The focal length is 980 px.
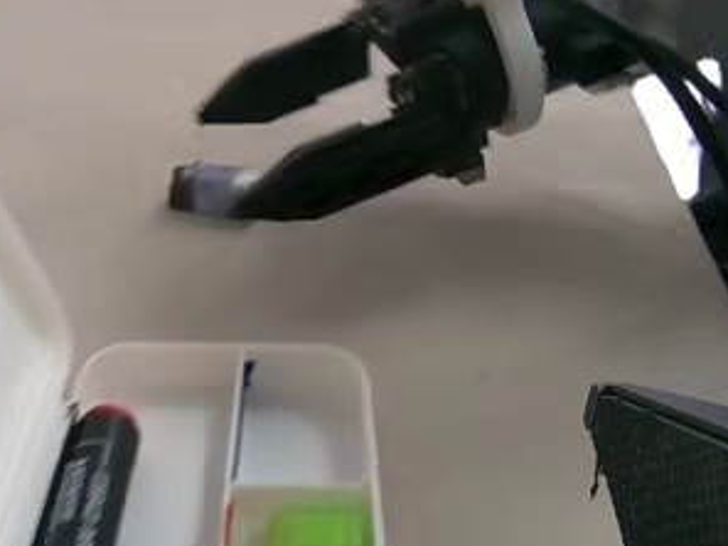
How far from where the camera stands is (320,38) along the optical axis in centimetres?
37.4

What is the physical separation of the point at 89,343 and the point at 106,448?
2.51 inches

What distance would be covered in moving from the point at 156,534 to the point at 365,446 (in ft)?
0.206

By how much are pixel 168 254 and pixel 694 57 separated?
8.00 inches

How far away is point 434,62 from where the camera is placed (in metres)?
0.337

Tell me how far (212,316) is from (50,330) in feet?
0.221

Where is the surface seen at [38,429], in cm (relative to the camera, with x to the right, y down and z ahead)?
(-9.1, 4.4, 26.1)

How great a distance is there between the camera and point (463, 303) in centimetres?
35.0

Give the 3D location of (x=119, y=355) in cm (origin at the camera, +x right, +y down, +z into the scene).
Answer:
(-7.6, 2.6, 29.6)

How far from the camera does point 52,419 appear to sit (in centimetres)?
26.7

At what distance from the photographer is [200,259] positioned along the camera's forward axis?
0.366 m

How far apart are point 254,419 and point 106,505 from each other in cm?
5.8

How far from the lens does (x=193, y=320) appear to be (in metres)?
0.329

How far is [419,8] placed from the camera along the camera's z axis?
0.343 metres

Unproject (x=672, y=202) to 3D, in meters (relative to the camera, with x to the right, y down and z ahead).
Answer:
(0.123, -0.027, 0.421)

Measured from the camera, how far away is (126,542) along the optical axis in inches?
9.59

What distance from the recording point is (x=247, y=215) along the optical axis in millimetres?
378
